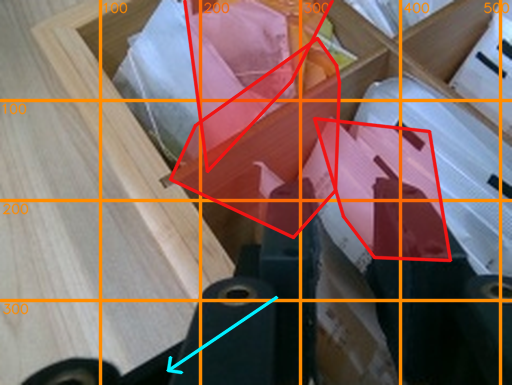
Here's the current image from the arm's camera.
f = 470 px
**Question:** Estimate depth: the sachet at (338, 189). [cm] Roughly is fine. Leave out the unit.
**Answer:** 13

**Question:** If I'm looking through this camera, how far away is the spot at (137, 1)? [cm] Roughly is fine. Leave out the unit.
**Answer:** 15

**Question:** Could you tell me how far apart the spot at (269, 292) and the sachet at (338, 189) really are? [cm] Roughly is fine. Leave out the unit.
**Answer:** 7

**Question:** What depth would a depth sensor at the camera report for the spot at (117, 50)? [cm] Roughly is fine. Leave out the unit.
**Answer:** 16

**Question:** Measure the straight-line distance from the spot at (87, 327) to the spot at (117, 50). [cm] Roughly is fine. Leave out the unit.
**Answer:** 10

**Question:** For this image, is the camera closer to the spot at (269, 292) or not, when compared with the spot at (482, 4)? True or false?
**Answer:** true

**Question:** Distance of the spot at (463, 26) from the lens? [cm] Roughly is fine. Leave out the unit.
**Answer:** 13

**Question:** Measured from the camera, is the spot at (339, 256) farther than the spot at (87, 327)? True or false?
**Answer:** false

